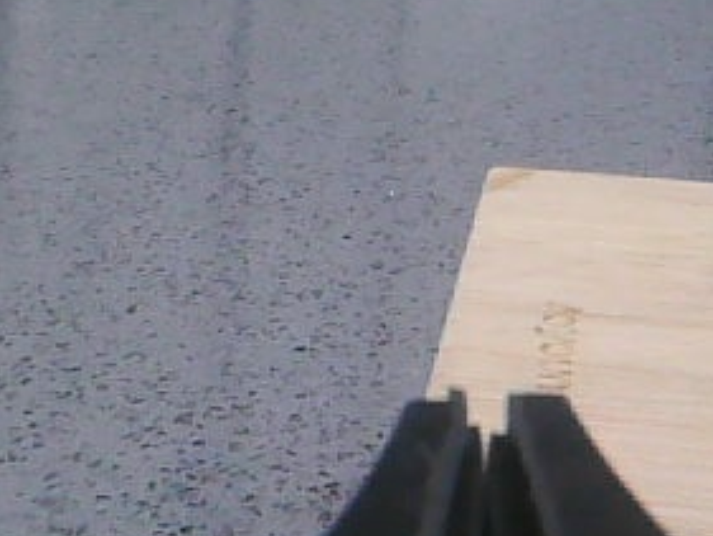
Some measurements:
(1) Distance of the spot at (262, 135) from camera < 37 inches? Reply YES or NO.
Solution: YES
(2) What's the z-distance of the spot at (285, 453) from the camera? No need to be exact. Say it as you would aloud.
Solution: Eleven inches
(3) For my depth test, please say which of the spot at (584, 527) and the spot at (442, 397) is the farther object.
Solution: The spot at (442, 397)
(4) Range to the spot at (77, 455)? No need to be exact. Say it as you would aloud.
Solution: Eleven inches
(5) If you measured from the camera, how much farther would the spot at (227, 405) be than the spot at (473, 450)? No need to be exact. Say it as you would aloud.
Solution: Seven inches
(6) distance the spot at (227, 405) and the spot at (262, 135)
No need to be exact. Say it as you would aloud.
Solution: Seven inches
